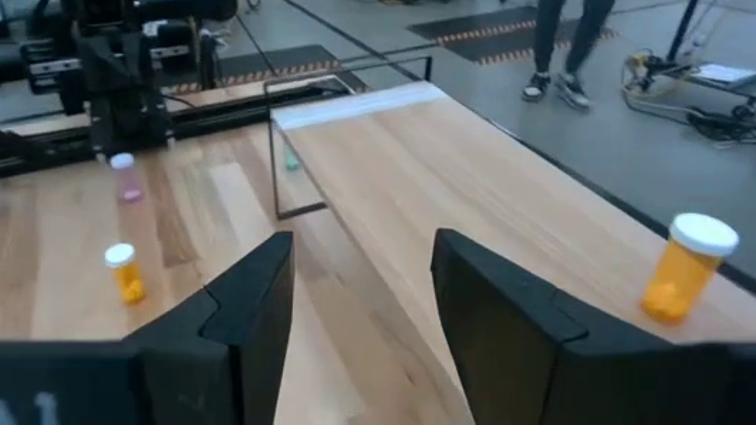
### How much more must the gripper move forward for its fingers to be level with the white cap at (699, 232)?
About 11.0 centimetres

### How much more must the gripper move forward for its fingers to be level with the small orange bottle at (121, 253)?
About 29.2 centimetres

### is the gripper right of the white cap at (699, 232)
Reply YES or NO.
NO

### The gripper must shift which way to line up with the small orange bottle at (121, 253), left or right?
Left

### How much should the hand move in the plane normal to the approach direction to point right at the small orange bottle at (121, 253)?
Left by 20.5 centimetres, then down by 17.4 centimetres

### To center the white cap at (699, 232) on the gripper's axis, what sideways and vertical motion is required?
Right by 18.0 centimetres, then down by 5.4 centimetres

